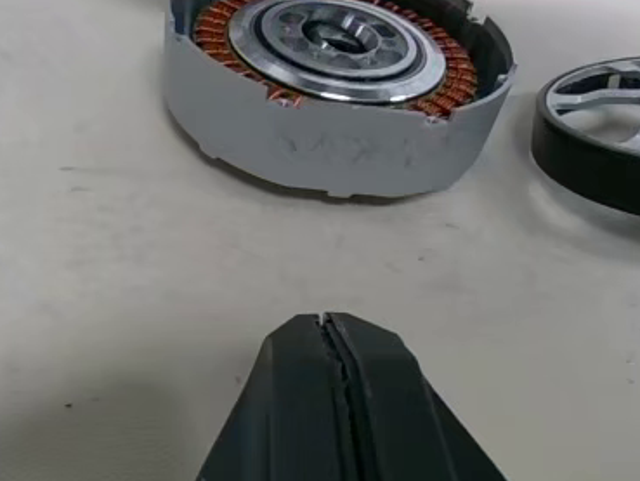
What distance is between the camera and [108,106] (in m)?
0.193

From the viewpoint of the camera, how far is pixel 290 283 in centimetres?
15.5

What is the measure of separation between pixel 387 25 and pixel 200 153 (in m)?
0.068

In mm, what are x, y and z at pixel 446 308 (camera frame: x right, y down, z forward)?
(28, 15, 158)

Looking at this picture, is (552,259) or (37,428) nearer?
(37,428)

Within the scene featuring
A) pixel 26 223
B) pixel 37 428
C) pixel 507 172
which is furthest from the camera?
pixel 507 172

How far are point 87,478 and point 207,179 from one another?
0.284 feet

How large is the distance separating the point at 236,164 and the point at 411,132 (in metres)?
0.044

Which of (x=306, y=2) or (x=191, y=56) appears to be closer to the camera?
(x=191, y=56)

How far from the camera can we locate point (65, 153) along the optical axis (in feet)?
0.570

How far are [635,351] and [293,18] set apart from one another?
0.124 meters

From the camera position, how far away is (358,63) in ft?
0.607

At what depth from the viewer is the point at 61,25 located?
0.221m

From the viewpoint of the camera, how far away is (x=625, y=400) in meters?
0.148

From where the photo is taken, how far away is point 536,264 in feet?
0.576

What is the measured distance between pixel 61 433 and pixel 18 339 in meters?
0.024

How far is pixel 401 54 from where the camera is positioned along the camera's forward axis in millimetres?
194

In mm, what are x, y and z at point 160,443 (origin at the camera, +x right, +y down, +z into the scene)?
(-29, 36, 119)

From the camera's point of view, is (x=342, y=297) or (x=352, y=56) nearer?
(x=342, y=297)

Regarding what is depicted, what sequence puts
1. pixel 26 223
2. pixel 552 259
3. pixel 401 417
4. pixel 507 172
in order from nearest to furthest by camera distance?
pixel 401 417 → pixel 26 223 → pixel 552 259 → pixel 507 172

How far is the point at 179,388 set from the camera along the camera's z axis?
0.129 meters

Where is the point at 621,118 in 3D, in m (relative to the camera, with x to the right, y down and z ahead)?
(0.085, -0.034, 0.204)

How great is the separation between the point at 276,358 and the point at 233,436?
0.011 metres
